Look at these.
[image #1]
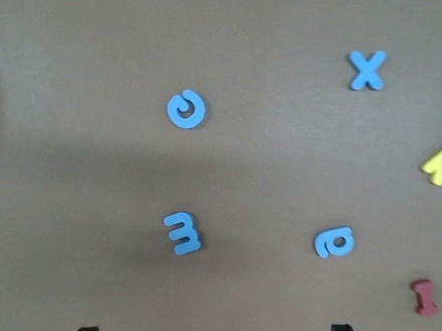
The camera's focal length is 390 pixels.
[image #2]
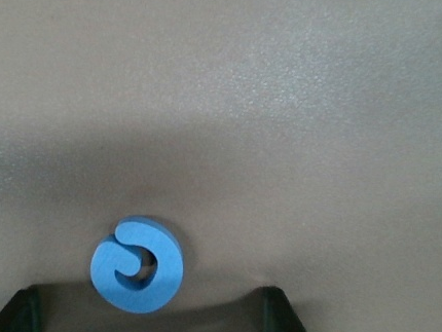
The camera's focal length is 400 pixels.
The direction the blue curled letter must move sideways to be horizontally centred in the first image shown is left.
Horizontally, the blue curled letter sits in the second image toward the left.
